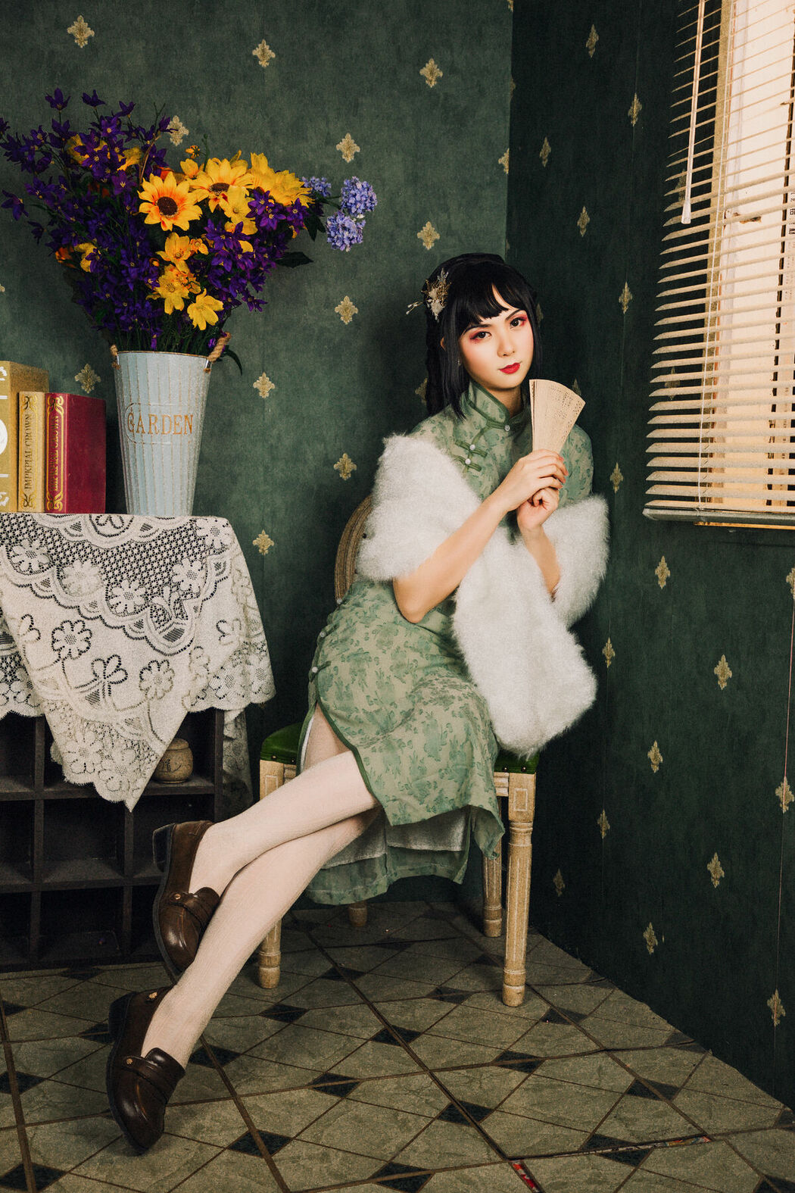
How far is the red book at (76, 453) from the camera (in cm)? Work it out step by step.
Endpoints: (76, 394), (75, 512)
Actual size ≈ 21.8 cm
Size in the image = √((76 − 75)² + (512 − 394)²) = 118 px
Focal length ≈ 1490 px
Distance from the camera = focal length × actual size / size in the image = 1490 × 21.8 / 118 = 275.3 cm
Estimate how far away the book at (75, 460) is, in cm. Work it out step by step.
Endpoints: (75, 394), (74, 513)
Actual size ≈ 21.9 cm
Size in the image = √((75 − 74)² + (513 − 394)²) = 119 px
Distance from the camera = focal length × actual size / size in the image = 1490 × 21.9 / 119 = 274.2 cm
